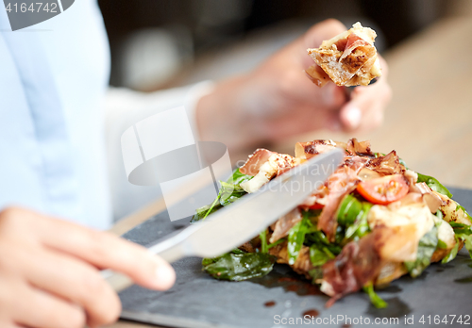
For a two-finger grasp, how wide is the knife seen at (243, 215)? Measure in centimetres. About 1.9 cm.
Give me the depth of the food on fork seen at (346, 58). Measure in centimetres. About 36.0 cm.
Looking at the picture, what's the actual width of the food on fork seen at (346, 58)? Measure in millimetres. About 42 mm.
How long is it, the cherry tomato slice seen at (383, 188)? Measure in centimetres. About 2.7 cm.
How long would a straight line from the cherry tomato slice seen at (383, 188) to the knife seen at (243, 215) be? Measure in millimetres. About 81 mm.
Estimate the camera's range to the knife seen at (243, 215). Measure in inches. About 12.5 in.
